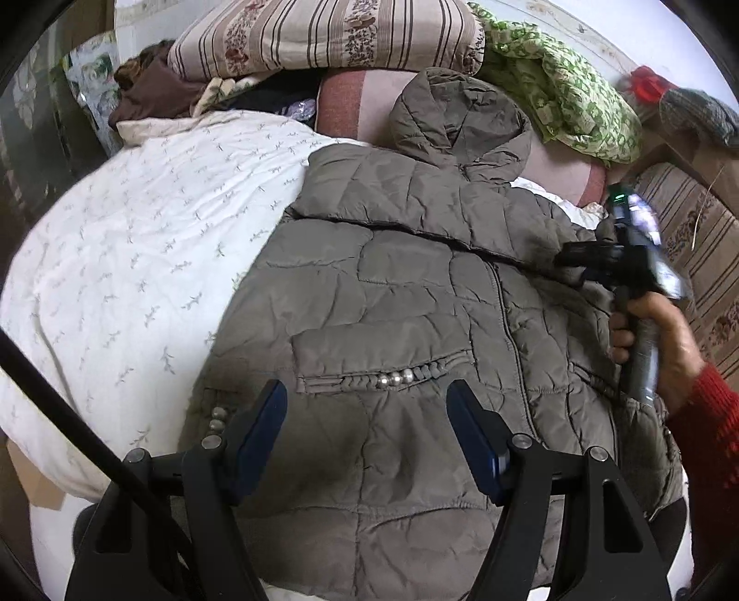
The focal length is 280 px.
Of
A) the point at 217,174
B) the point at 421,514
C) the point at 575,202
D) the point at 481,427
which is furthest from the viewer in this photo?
the point at 575,202

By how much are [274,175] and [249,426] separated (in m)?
0.423

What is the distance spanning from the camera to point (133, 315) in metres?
0.218

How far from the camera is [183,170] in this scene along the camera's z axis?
0.399m

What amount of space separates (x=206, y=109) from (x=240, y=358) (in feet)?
2.134

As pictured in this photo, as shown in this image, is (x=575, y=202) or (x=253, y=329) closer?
(x=253, y=329)

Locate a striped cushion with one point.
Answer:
(693, 249)

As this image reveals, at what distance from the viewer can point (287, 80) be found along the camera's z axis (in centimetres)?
51.6

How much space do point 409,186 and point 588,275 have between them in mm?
256

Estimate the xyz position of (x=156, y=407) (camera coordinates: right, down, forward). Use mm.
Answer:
(-174, 81, 176)

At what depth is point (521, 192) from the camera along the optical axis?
1.465 feet

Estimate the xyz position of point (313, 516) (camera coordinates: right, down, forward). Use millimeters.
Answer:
(-33, 125, 136)

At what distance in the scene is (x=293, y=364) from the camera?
201 mm

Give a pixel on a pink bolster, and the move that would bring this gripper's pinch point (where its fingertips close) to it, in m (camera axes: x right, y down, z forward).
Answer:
[350, 107], offset (-0.037, -0.478, 0.378)

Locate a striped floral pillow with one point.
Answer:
[323, 36]

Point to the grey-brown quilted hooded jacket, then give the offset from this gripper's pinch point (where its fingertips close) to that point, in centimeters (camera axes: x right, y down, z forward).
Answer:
(407, 296), offset (3.5, -4.7, 11.9)

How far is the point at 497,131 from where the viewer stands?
456mm

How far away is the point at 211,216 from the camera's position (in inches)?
12.81

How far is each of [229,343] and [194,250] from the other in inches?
6.59

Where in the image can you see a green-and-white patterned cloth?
(563,93)

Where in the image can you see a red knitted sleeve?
(706, 425)

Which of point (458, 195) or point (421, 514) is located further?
point (458, 195)

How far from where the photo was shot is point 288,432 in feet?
0.549
